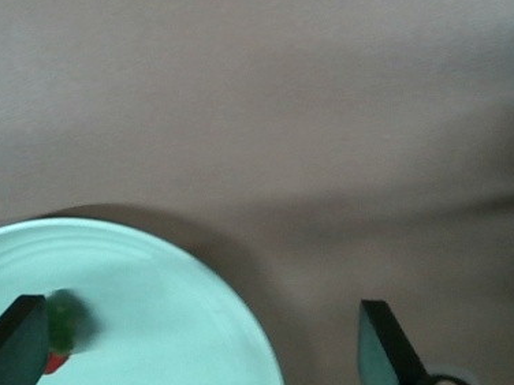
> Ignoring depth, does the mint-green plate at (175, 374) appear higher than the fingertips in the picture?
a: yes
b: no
b
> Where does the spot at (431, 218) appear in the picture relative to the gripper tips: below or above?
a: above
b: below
a
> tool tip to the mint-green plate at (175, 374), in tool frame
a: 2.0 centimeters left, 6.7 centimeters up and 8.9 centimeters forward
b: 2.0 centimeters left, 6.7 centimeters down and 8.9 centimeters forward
b
